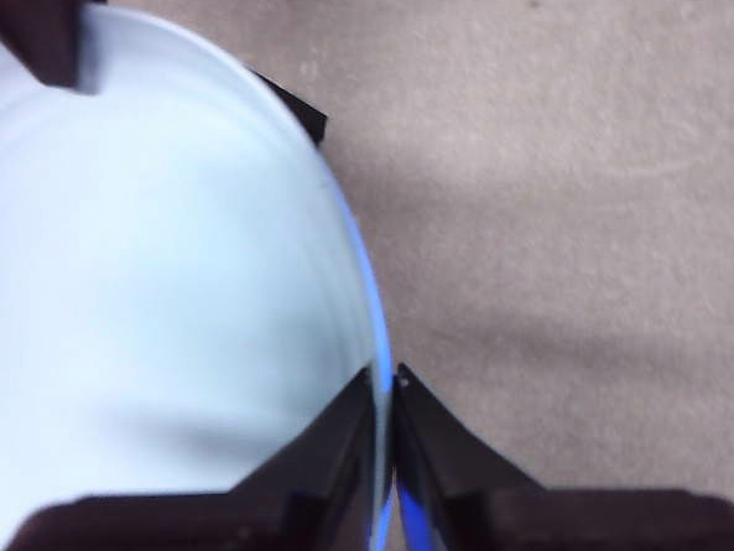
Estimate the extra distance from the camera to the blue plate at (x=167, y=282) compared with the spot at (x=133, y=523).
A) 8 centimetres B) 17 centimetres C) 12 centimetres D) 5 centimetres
C)
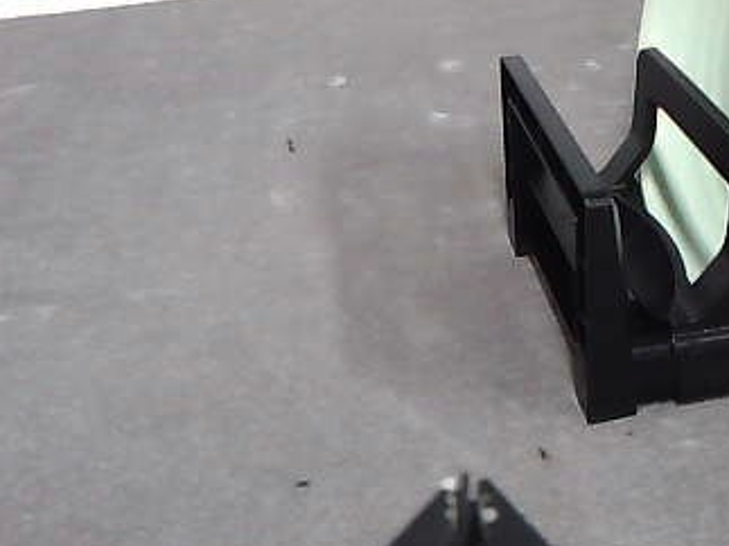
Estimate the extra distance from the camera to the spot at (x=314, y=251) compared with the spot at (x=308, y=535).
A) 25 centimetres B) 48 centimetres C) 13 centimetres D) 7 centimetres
C)
